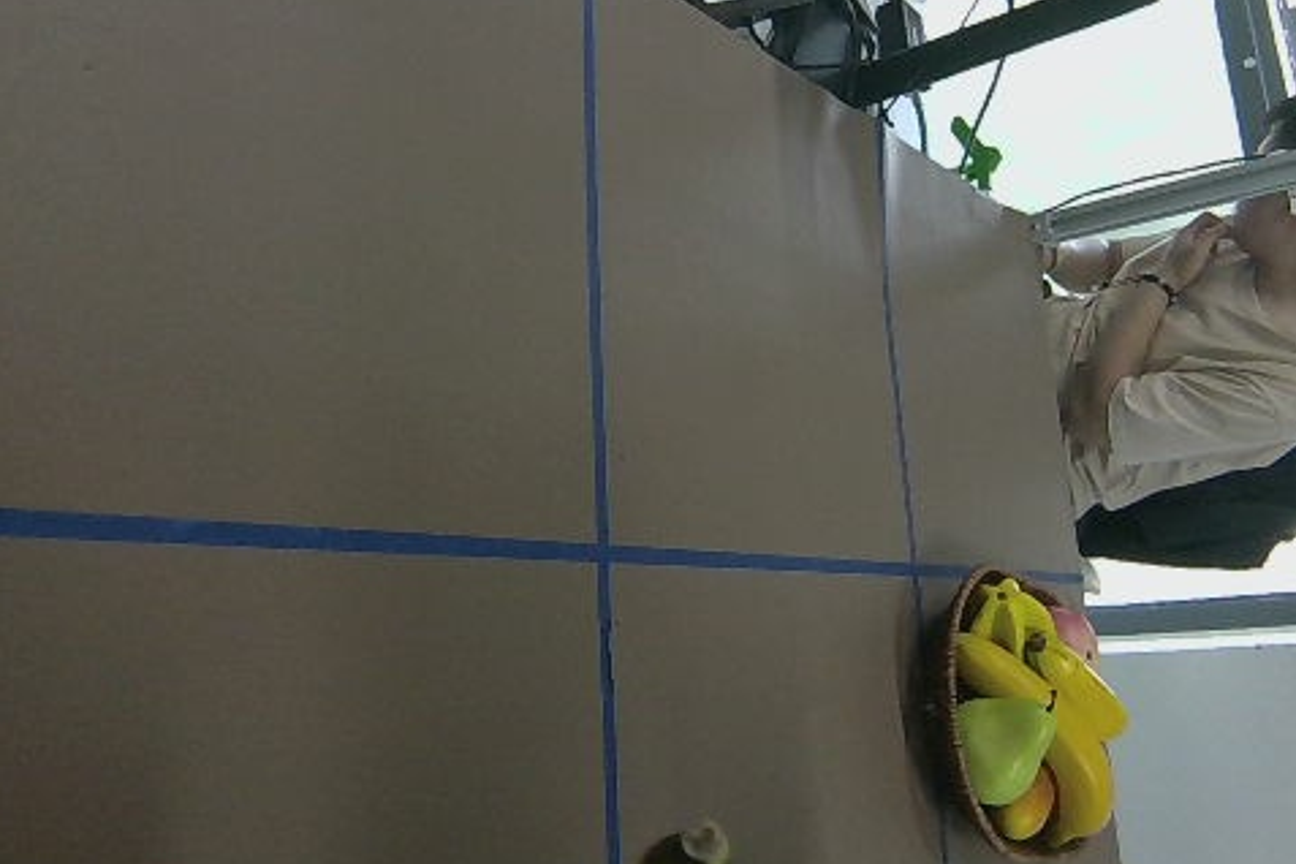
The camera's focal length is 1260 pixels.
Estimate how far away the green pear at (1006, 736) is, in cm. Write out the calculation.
Physical span ≈ 7.4 cm
Opposite edges: (1006, 699), (1006, 802)
Span in pixels = 802 - 699 = 103 px
Depth = focal length × physical span / span in pixels = 1260 × 7.4 / 103 = 90.5 cm
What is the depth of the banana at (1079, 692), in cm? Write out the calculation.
Physical span ≈ 10.6 cm
Opposite edges: (1029, 642), (1119, 732)
Span in pixels = √((1119 - 1029)² + (732 - 642)²) = 127 px
Depth = focal length × physical span / span in pixels = 1260 × 10.6 / 127 = 105.2 cm
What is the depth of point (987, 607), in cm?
102.0
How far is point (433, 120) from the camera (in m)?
0.675
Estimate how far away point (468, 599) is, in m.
0.625
